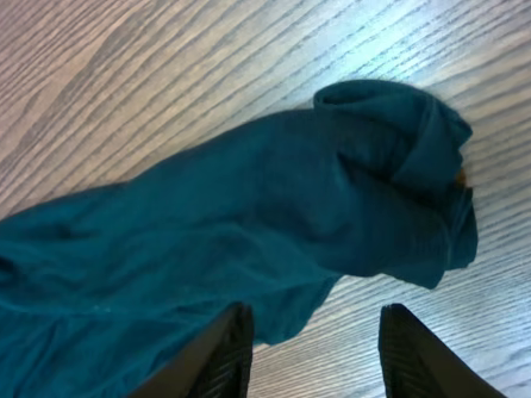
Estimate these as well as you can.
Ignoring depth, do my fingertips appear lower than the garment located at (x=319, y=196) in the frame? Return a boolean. True
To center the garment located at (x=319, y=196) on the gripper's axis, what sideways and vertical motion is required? 0.002 m to the right / 0.028 m down
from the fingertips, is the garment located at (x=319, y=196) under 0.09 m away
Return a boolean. False
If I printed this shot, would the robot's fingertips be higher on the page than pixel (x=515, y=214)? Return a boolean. False
